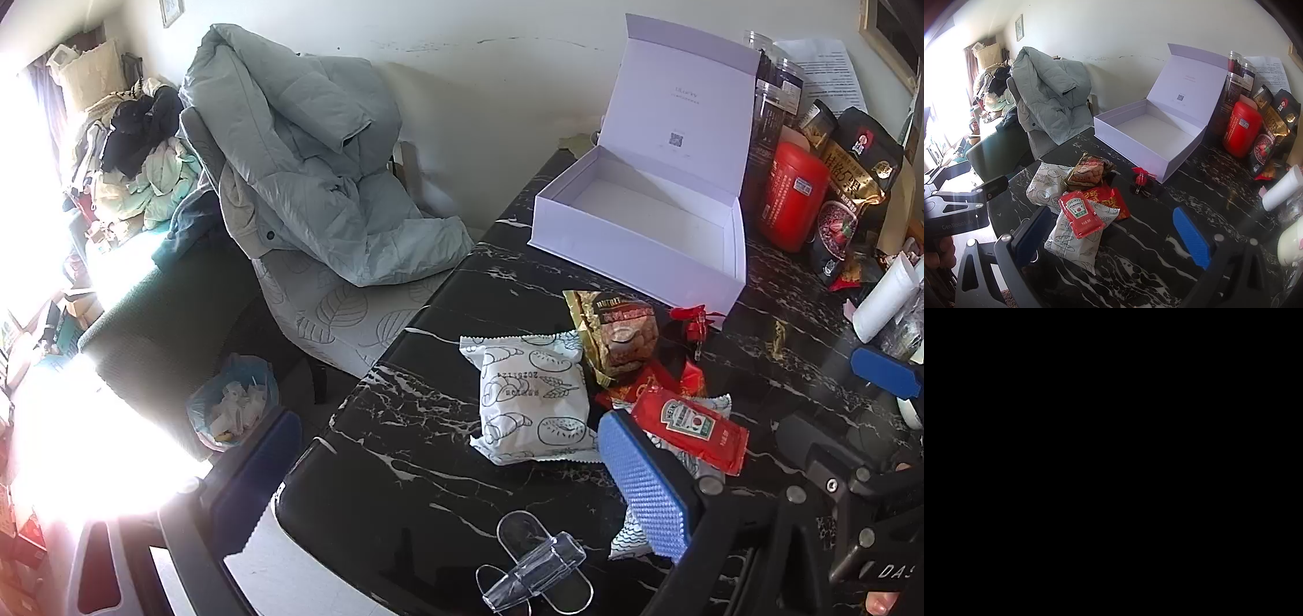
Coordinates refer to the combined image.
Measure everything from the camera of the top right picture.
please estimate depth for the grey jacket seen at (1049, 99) Depth: 0.721 metres.
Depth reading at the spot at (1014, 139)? About 0.844 metres.
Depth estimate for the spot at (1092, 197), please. Roughly 0.226 metres from the viewpoint.
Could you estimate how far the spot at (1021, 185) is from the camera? The depth is 0.278 metres.
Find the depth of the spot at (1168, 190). Somewhere near 0.265 metres.
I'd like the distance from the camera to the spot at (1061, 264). The spot at (1061, 264) sits about 0.172 metres away.
